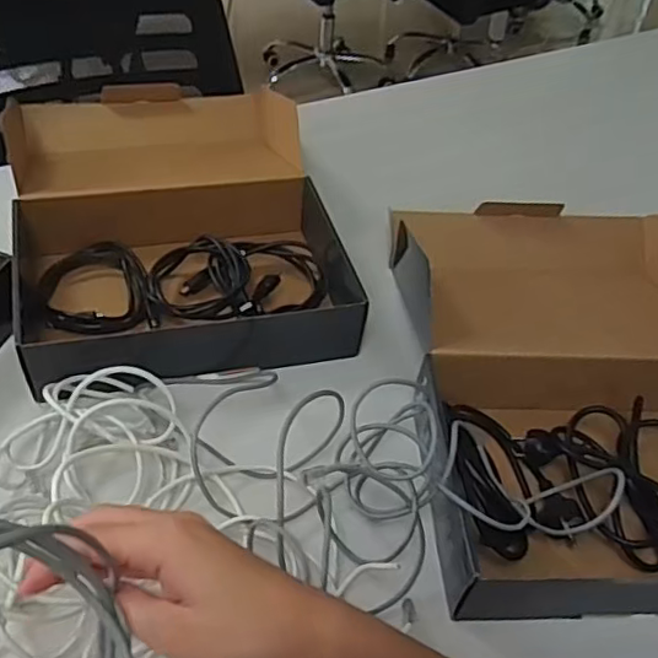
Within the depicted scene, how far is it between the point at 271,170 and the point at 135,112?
0.958 feet

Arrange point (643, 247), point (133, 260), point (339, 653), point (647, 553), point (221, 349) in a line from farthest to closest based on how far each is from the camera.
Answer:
point (643, 247) → point (133, 260) → point (221, 349) → point (647, 553) → point (339, 653)

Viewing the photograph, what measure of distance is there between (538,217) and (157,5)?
0.631 metres

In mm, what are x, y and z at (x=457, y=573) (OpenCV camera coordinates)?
(107, 206, 552)

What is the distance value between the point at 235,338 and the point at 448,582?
1.074ft

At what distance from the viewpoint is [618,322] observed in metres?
0.843

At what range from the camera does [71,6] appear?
3.311 feet

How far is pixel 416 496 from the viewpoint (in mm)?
547

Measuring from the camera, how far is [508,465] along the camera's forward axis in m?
0.653

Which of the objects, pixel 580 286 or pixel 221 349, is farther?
pixel 580 286

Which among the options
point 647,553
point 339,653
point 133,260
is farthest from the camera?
point 133,260

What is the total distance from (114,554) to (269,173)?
2.052 ft

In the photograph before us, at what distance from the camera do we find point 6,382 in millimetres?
672

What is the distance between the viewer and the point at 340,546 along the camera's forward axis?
0.576 metres

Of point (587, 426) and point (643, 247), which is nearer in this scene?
point (587, 426)

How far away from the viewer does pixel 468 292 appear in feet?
2.867

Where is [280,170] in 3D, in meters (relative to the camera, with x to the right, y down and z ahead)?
(-0.059, -0.187, 0.873)

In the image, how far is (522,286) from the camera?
88.6 cm

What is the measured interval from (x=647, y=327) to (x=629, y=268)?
4.08 inches

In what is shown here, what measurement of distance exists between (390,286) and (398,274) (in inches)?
0.78

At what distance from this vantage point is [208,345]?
2.348 feet

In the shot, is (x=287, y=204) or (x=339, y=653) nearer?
(x=339, y=653)

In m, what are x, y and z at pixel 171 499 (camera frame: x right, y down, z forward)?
(-0.139, 0.153, 0.591)
